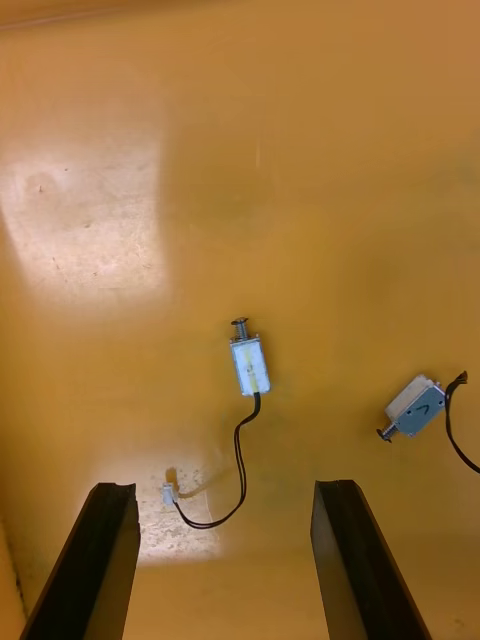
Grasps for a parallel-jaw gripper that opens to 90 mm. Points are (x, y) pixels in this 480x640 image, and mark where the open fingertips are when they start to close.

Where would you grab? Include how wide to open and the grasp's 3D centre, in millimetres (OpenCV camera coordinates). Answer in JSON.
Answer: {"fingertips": [[204, 361], [292, 342]], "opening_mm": 34, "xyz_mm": [7, 16, 149]}

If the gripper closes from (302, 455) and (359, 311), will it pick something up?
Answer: No

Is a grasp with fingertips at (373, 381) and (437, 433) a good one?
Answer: Yes

